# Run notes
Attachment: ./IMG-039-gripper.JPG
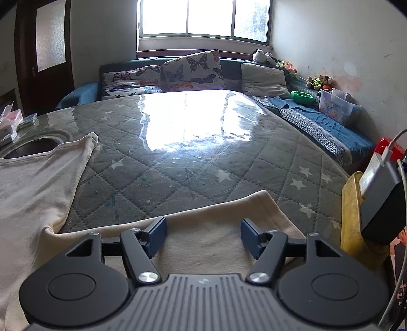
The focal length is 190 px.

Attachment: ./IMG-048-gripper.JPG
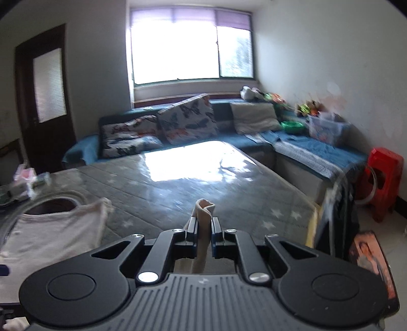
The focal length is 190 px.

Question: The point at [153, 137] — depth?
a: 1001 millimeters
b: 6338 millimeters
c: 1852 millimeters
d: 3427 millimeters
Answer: c

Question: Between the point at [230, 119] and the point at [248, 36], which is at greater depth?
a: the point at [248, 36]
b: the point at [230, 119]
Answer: a

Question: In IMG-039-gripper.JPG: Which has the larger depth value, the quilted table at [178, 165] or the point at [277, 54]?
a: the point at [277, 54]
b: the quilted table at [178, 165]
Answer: a

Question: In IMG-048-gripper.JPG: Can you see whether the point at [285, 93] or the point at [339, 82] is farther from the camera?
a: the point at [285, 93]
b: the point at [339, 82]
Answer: a

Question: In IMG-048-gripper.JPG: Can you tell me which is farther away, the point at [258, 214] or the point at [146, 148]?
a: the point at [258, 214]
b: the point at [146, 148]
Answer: b

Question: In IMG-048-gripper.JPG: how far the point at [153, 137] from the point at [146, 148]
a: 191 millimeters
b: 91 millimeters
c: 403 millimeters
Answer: a

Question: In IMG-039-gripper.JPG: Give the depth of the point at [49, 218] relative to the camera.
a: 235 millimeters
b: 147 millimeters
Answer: b

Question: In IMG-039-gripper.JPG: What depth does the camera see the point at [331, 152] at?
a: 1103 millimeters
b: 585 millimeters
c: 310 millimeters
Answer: a

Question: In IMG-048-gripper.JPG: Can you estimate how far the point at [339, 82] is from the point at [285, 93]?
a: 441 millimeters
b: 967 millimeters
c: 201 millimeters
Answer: b

